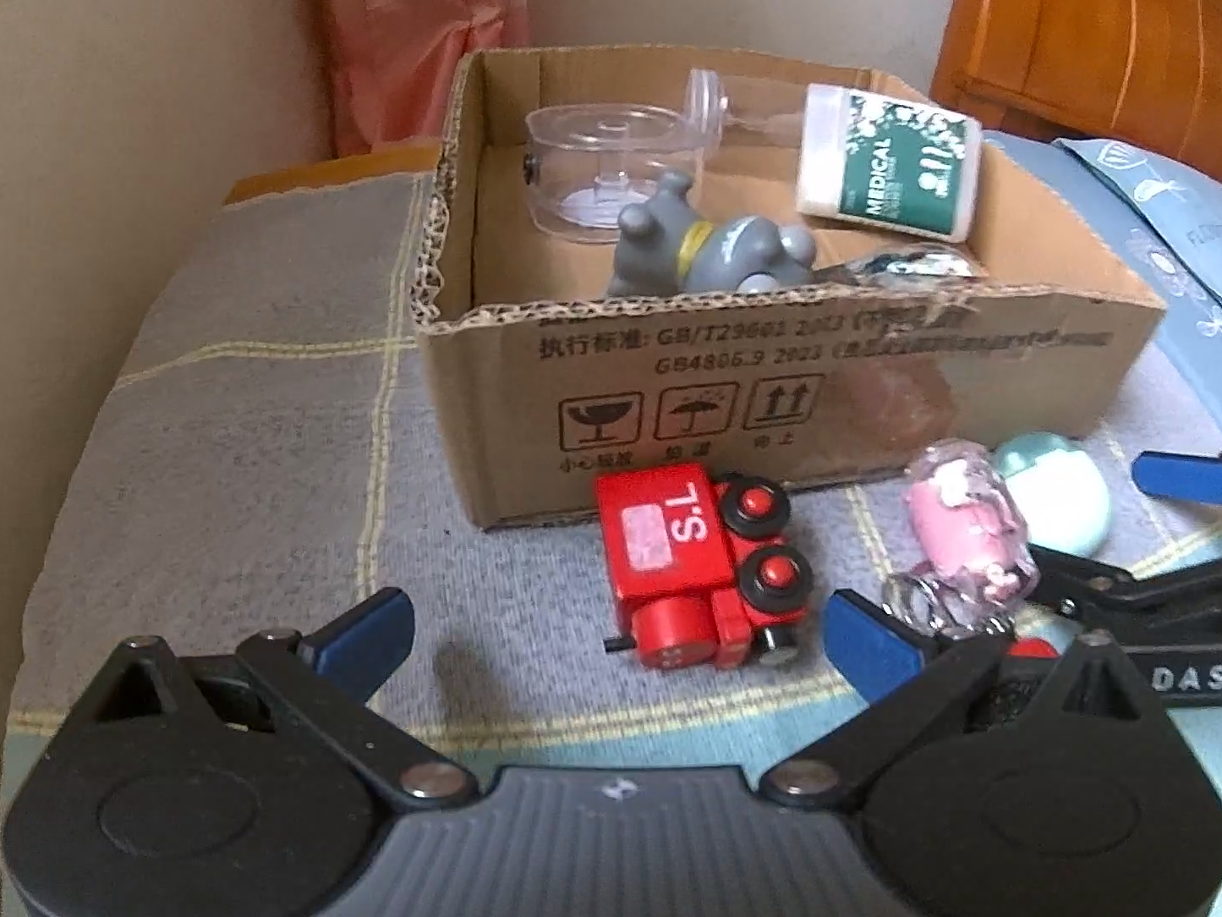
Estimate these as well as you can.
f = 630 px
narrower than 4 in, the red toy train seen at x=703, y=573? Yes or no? Yes
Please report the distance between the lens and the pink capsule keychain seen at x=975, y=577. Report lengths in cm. 15.6 cm
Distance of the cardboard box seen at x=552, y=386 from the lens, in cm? 13.9 cm
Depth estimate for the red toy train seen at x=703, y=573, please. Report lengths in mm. 147 mm
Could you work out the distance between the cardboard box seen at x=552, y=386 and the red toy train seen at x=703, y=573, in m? 0.056 m
